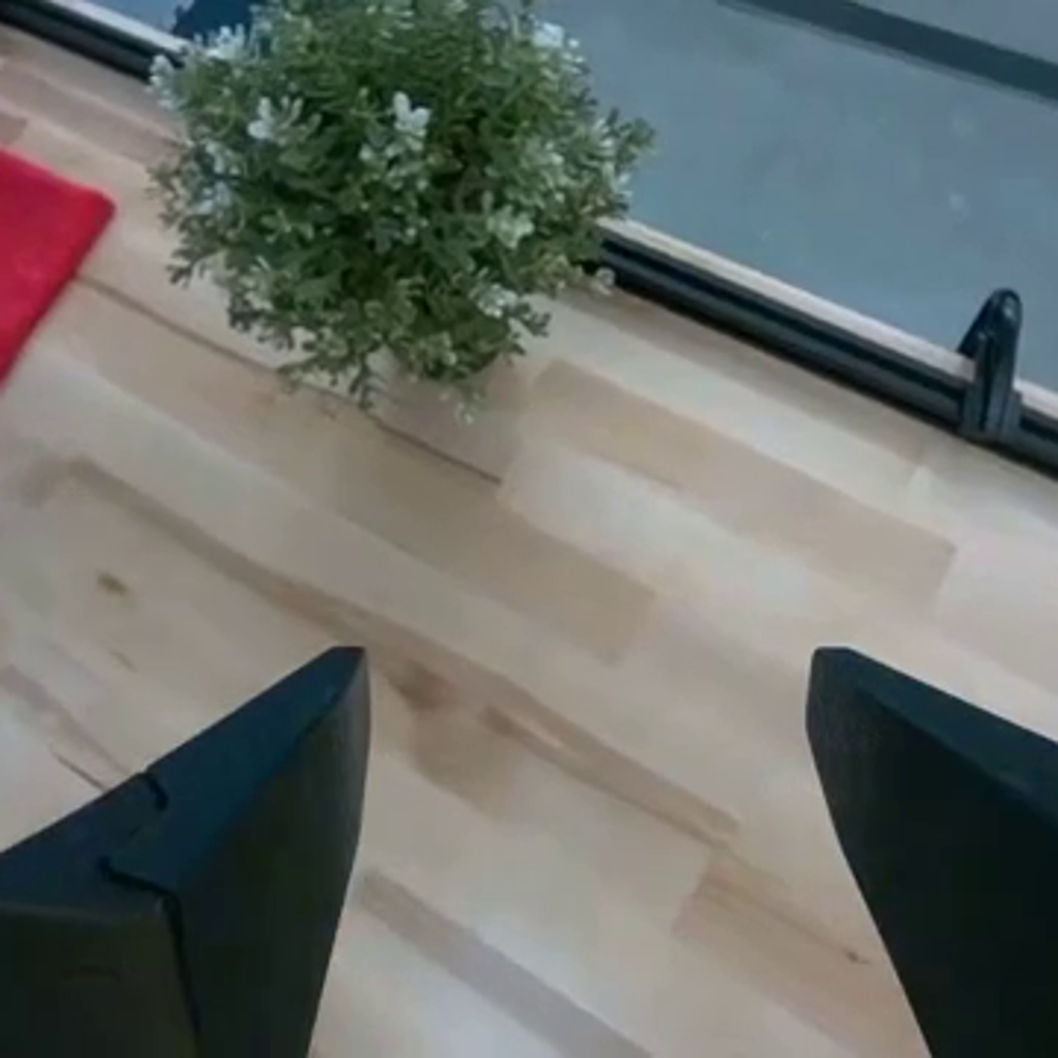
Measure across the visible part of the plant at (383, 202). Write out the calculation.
Real size ≈ 19.6 cm
Edges: (163, 202), (627, 202)
Size in pixels = 627 - 163 = 464 px
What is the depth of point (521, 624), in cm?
46.6
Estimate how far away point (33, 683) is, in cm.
48.8
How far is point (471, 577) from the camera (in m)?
0.478
